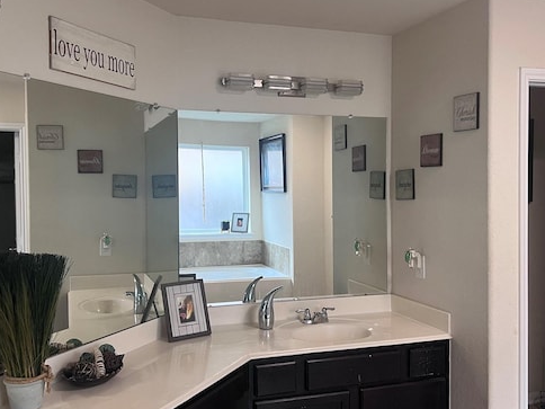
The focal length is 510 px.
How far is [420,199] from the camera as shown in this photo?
9.15 ft

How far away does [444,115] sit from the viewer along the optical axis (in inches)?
102

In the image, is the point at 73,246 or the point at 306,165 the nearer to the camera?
the point at 73,246

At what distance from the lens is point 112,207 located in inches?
87.9

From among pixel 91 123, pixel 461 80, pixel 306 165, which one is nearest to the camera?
pixel 91 123

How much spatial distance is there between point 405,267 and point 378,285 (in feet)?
0.71

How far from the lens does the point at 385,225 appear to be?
3.05m

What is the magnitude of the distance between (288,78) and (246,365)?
59.8 inches

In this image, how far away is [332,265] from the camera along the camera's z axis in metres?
2.99

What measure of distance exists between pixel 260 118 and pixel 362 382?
1457 mm

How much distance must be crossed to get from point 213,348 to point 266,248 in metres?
0.70

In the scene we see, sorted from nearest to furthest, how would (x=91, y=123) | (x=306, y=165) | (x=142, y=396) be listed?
(x=142, y=396), (x=91, y=123), (x=306, y=165)

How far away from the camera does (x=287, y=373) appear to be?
2.32 meters

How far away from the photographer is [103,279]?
2.19 m

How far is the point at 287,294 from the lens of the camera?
9.52 feet

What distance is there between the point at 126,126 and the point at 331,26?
1.28m

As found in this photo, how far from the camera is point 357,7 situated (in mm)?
2525

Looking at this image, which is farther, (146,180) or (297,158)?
(297,158)

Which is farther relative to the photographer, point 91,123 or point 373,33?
point 373,33

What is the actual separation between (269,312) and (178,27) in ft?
5.06

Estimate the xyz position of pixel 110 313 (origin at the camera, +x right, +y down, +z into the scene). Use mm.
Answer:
(-707, 478, 2218)

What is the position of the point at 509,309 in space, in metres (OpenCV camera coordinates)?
(1.08, 0.48, 2.38)

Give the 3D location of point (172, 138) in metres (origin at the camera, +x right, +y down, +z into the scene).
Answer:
(-0.51, -0.34, 2.61)
